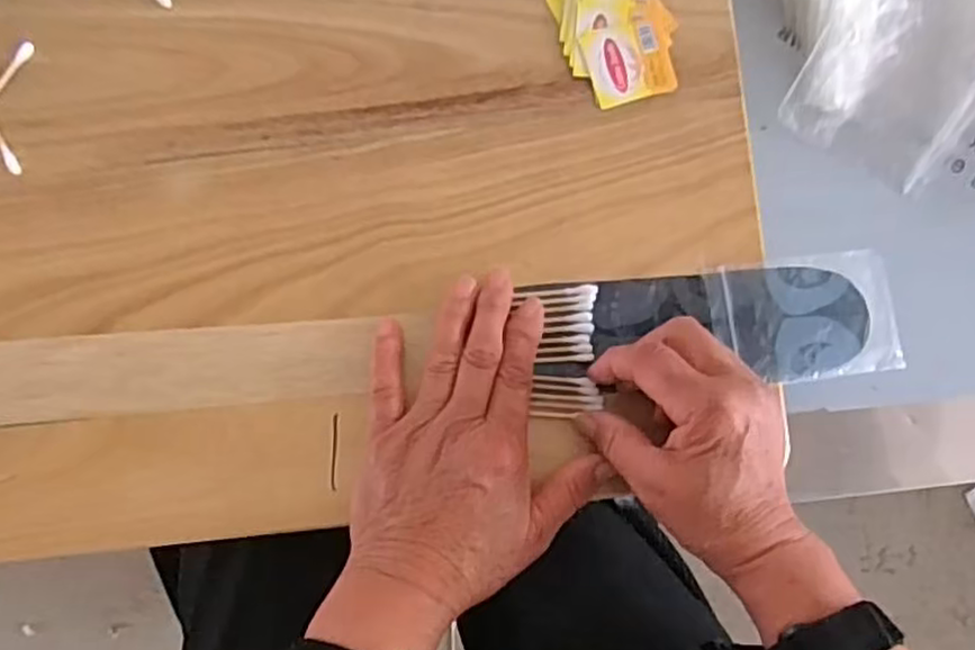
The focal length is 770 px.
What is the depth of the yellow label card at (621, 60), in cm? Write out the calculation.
Edge pixels: (583, 67), (673, 43)
True span ≈ 4.9 cm
Span in the image = sqrt((673 - 583)^2 + (67 - 43)^2) = 93 px
Distance = focal length * true span / span in the image = 770 * 4.9 / 93 = 40.6 cm
